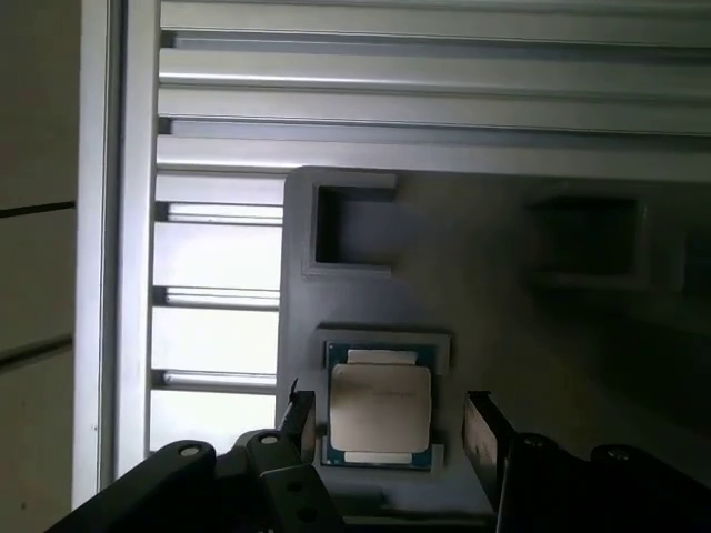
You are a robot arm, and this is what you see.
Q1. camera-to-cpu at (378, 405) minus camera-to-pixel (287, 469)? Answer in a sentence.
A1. Relative to pixel (287, 469), the cpu at (378, 405) is further back by 9.1cm.

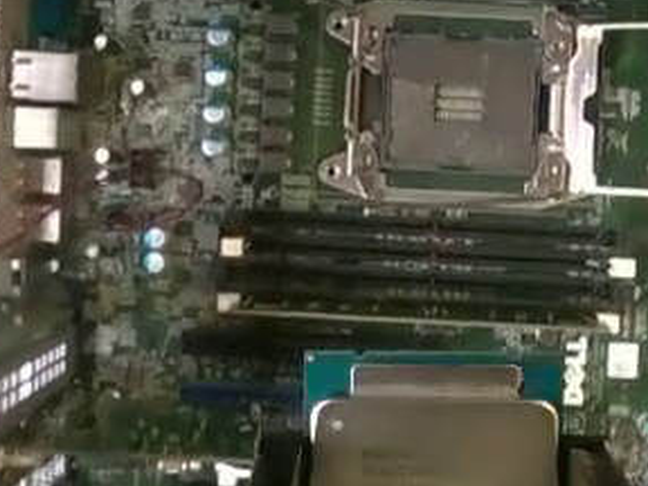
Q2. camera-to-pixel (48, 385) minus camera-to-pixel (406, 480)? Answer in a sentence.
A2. Relative to pixel (406, 480), pixel (48, 385) is further back by 16.7cm.

